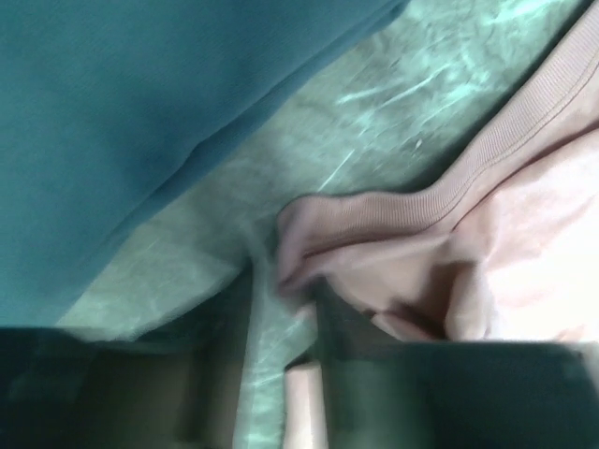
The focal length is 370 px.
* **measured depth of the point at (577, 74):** 138 mm.
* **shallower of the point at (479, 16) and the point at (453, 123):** The point at (479, 16).
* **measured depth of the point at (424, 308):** 172 mm.
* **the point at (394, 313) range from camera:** 176 mm.
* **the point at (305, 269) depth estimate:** 152 mm.
